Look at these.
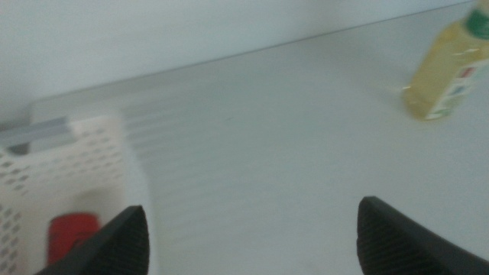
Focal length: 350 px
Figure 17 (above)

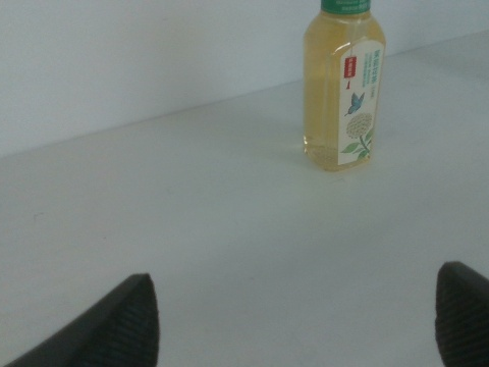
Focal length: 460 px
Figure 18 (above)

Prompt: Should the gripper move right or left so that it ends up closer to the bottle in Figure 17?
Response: Right.

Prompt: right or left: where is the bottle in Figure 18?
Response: Right.

